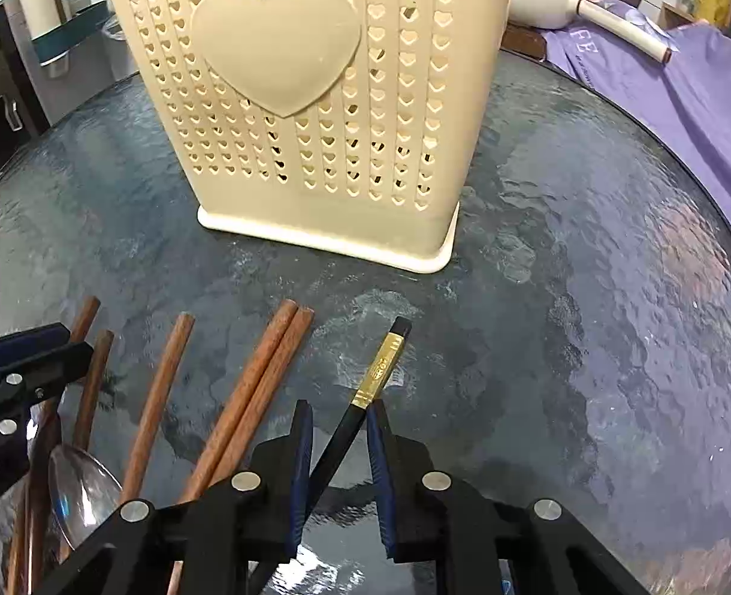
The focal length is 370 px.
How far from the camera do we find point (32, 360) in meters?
0.10

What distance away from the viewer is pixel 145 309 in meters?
0.15

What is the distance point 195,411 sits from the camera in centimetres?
12.9

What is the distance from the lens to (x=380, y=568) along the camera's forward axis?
0.10 m

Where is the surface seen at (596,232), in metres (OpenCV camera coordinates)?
(0.141, -0.041, 0.191)

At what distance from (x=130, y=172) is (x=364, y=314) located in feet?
0.69

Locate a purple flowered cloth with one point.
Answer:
(710, 127)

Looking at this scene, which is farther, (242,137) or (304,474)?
(242,137)

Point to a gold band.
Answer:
[374,373]

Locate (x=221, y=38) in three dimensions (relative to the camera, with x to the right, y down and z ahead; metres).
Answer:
(-0.044, -0.085, 0.091)

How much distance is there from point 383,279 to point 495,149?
14.3 cm

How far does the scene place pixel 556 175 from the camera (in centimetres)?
22.0

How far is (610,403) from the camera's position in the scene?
133 millimetres

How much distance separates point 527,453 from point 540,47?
25.85 inches

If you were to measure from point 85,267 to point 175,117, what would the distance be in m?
0.11

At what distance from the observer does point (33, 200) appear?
0.707 ft

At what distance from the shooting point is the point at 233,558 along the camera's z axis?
0.05 metres

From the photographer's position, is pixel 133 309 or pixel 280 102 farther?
pixel 133 309

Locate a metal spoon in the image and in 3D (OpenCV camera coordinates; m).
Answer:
(81, 493), at (-0.105, 0.073, 0.092)

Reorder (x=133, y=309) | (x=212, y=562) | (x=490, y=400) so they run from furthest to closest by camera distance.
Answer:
1. (x=133, y=309)
2. (x=490, y=400)
3. (x=212, y=562)
